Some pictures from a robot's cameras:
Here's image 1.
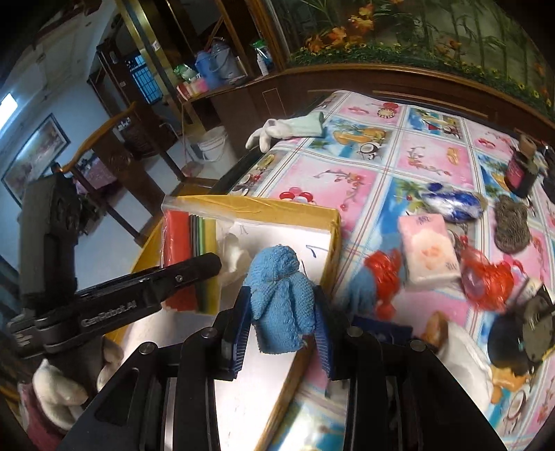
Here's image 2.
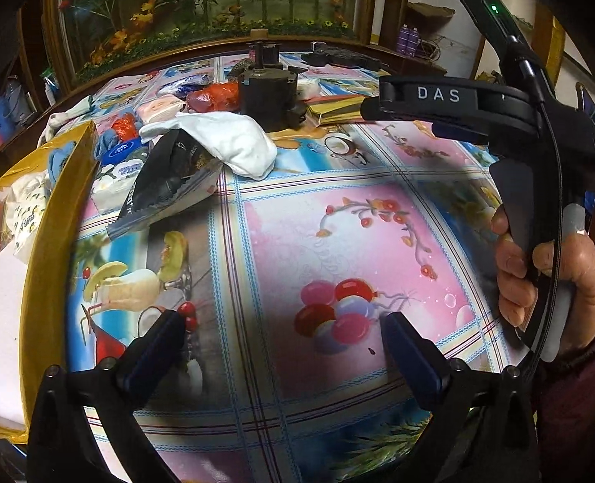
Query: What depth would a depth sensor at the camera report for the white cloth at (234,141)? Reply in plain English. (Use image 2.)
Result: Estimated at 5.9 in.
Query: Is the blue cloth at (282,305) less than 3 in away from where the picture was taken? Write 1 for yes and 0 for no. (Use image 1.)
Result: 0
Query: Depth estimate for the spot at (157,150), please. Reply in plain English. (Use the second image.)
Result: That's 5.0 in.
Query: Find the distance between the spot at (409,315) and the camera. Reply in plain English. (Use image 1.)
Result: I'd say 6.0 in.
